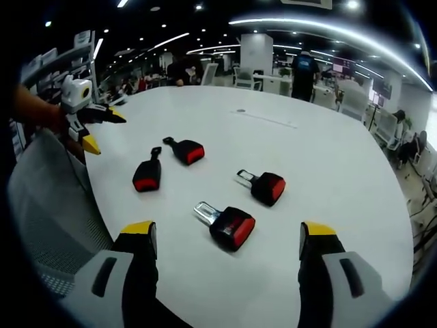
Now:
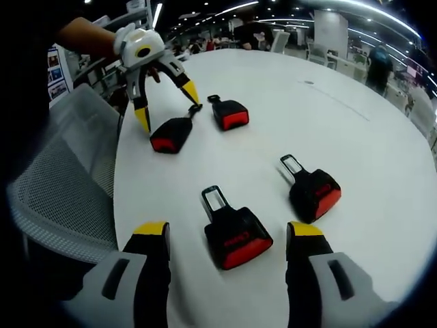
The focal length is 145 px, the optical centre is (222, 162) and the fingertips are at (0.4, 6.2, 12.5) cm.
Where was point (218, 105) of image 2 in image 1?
[176, 145]
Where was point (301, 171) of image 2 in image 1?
[253, 177]
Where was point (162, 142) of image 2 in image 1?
[143, 182]
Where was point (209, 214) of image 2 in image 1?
[205, 221]
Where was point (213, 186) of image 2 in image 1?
[200, 202]
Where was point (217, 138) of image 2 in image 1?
[184, 171]
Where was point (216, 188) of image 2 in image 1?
[203, 203]
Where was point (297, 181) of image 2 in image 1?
[253, 184]
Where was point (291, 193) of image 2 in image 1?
[252, 192]
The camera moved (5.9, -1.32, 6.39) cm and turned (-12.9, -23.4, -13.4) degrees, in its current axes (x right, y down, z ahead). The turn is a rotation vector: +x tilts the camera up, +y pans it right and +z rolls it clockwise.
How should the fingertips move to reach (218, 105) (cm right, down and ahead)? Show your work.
Match in image 1: (176, 145)
Lens distortion: small
Without the rotation = (176, 145) rotated by (12.9, 23.4, 13.4) degrees = (245, 108)
Shift in x = 245 - 218 = 27 px
Pixels from centre = 245 - 222 = 23 px
Depth = (focal length × move right - pixels from centre × move ahead) / shift = (145 × 5.9 - 23 × 6.39) / 27 = (855.5 - 146.97) / 27 = 708.53 / 27 = 26.2 cm
Right of the camera ≈ -0.8 cm
Down from the camera ≈ -10.8 cm
From the fingertips = (right, down, depth) - fingertips = (-0.8, -10.8, 26.2) - (0.4, 6.2, 12.5) = (-1.2, -17.0, 13.7) cm
Between the fingers? no
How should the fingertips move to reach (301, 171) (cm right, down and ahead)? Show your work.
Match in image 1: (253, 177)
Lens distortion: too large to triangulate
Depth by eye ≈ 15.3 cm
Right of the camera ≈ 9.3 cm
Down from the camera ≈ 1.1 cm
From the fingertips = (right, down, depth) - fingertips = (9.3, 1.1, 15.3) - (0.4, 6.2, 12.5) = (8.9, -5.1, 2.8) cm
Between the fingers? no
